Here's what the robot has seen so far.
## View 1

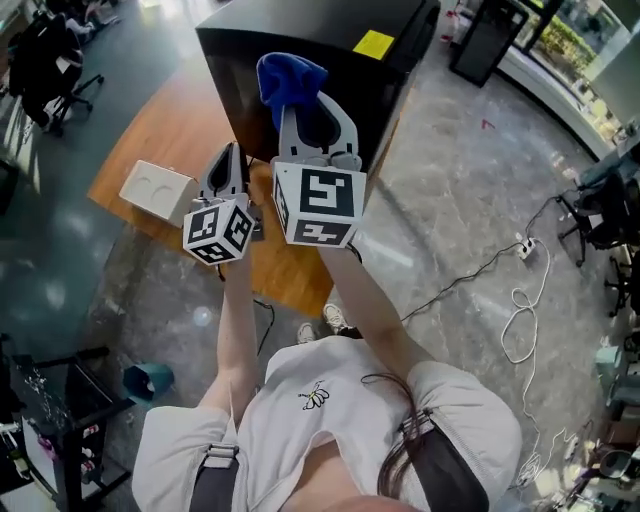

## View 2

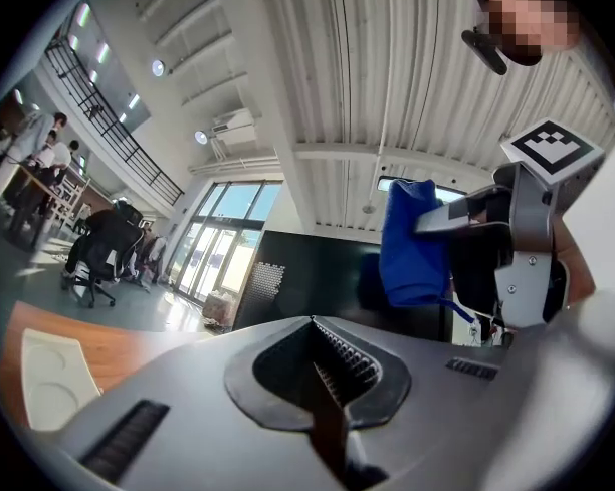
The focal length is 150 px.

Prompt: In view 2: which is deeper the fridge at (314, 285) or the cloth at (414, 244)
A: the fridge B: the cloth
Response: A

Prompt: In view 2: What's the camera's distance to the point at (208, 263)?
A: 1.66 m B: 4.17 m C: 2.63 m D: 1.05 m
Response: B

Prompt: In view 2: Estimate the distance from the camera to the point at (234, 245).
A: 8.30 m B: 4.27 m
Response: B

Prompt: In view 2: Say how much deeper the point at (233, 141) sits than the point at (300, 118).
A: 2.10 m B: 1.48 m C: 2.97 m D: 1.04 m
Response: C

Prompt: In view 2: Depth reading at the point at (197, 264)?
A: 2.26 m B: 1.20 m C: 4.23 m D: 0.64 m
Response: C

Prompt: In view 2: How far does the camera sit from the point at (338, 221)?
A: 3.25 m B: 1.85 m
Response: A

